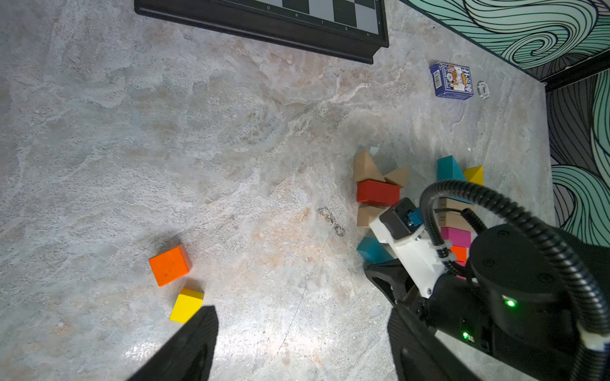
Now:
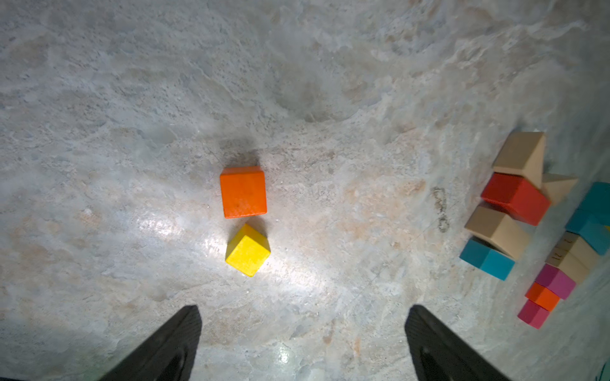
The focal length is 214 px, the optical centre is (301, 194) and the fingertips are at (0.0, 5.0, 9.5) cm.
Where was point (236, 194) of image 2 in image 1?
[163, 267]
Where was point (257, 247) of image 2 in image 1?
[191, 299]
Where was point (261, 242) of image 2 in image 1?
[194, 295]
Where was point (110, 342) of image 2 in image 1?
out of view
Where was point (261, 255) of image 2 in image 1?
[196, 304]
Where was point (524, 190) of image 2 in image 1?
[373, 186]
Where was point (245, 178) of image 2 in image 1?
[166, 254]
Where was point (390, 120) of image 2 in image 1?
[265, 181]
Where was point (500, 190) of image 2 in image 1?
[362, 193]
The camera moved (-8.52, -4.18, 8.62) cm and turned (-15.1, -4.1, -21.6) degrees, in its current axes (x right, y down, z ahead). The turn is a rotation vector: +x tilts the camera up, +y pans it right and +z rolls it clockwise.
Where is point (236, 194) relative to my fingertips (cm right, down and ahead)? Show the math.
In image 1: (163, 267)
Lens distortion: small
Without the rotation = (163, 267) rotated by (15.1, 4.1, 21.6) degrees = (180, 159)
Parallax in x = 180 - 236 = -56 px
Pixels from centre = 180 - 301 = -121 px
Depth = (focal length * move right - pixels from centre * move ahead) / parallax = (214 * (-8.52) - (-121) * 8.62) / (-56) = (-1823.28 - (-1043.02)) / (-56) = -780.26 / (-56) = 13.9 cm
Right of the camera = (x - centre x) * depth / focal length = (236 - 301) * 13.9 / 214 = -4.2 cm
Down from the camera = (y - centre y) * depth / focal length = (194 - 194) * 13.9 / 214 = 0.0 cm
Offset = (right, down, depth) - fingertips = (-4.2, 0.0, 13.9) - (0.0, 5.0, 9.5) = (-4.2, -5.0, 4.4) cm
Between the fingers? no
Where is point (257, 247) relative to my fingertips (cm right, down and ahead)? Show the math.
In image 1: (191, 299)
Lens distortion: small
Without the rotation = (191, 299) rotated by (15.1, 4.1, 21.6) degrees = (198, 195)
Parallax in x = 198 - 257 = -59 px
Pixels from centre = 198 - 301 = -103 px
Depth = (focal length * move right - pixels from centre * move ahead) / parallax = (214 * (-8.52) - (-103) * 8.62) / (-59) = (-1823.28 - (-887.86)) / (-59) = -935.42 / (-59) = 15.9 cm
Right of the camera ~ -3.2 cm
Down from the camera ~ 3.7 cm
Offset = (right, down, depth) - fingertips = (-3.2, 3.7, 15.9) - (0.0, 5.0, 9.5) = (-3.2, -1.3, 6.4) cm
Between the fingers? no
